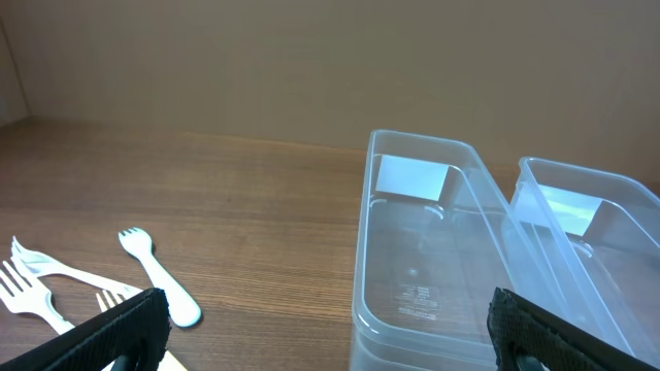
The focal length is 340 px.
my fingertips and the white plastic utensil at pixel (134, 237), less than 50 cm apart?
Yes.
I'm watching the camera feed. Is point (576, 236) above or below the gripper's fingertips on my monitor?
Above.
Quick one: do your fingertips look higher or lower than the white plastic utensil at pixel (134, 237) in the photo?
Lower.
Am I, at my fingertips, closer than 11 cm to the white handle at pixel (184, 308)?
No.
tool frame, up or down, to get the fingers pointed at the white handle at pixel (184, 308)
Down.
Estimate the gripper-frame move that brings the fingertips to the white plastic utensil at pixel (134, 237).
Left by 20.7 cm, down by 13.1 cm, forward by 22.0 cm.
